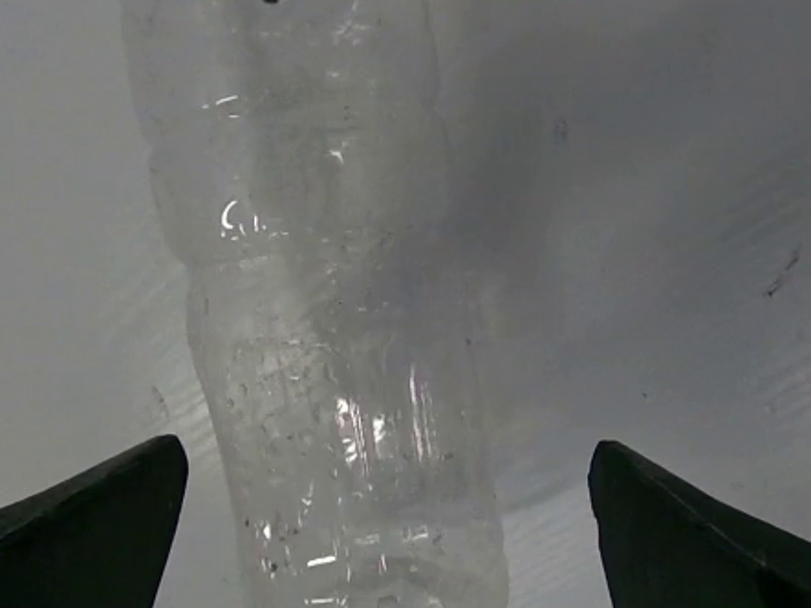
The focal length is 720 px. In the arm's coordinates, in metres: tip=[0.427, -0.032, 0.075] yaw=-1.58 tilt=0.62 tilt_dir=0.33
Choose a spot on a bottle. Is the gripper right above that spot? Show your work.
Bottle: at (282, 54)
Going straight down, the gripper lands at: (435, 381)
Error right in the image ≈ -0.038 m
Error up in the image ≈ 0.084 m
Image right, in the arm's axes = (cos(yaw), sin(yaw)) = (cos(-1.58), sin(-1.58)) = (-0.009, -1.000)
Image up, in the arm's axes = (-sin(yaw), cos(yaw)) = (1.000, -0.009)
Move = error right × image right + error up × image up = -0.038 × (-0.009, -1.000) + 0.084 × (1.000, -0.009) = (0.084, 0.037) m
New position = tip + move = (0.427, -0.032) + (0.084, 0.037) = (0.511, 0.005) m
Distance to move = √(0.084² + 0.037²) = 0.092 m
Lined up (within 0.02 m)? 0.092 ≥ 0.02, so no
